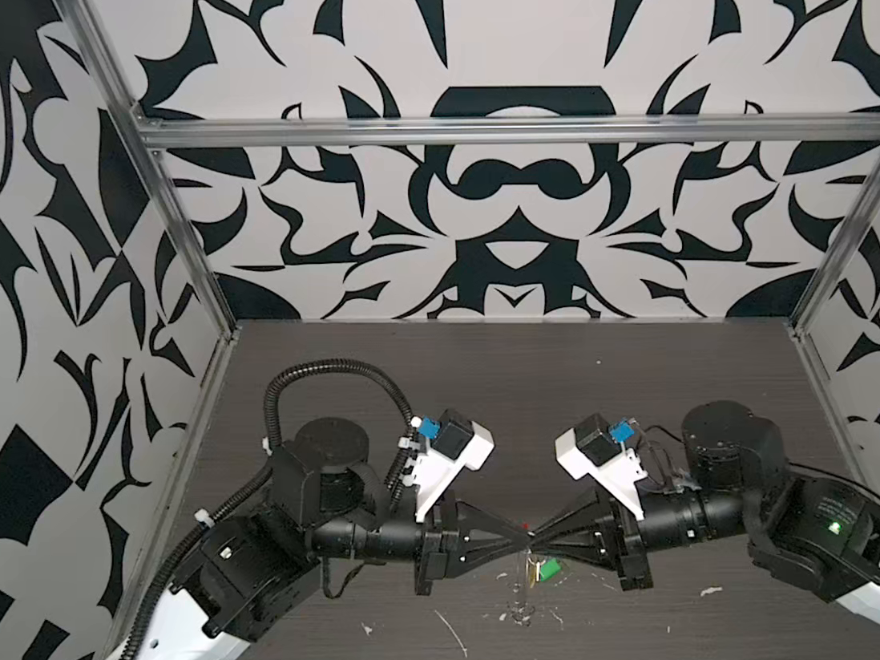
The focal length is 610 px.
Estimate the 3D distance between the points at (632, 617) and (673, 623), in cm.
5.6
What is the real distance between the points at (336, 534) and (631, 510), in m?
0.247
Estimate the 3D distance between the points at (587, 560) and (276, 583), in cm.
26.5
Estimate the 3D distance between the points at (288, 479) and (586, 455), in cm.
23.3
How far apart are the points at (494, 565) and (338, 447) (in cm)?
18.7
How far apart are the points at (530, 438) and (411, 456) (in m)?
0.102
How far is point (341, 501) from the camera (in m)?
0.475
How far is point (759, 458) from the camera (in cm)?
44.8
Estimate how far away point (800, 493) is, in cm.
49.2
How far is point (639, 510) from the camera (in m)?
0.518
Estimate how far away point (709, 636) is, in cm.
84.9
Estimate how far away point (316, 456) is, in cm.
45.5
